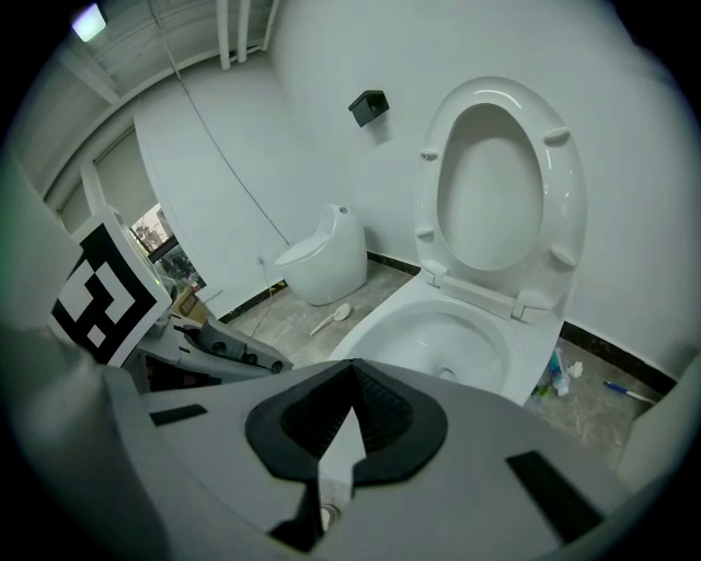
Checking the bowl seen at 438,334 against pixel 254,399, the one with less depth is pixel 254,399.
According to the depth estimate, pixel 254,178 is 1335 millimeters from the camera.
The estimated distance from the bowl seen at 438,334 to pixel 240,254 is 1818 millimeters.
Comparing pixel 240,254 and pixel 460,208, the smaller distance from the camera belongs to pixel 460,208.
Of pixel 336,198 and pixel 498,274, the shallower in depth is pixel 498,274.
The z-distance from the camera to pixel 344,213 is 1020 millimeters.
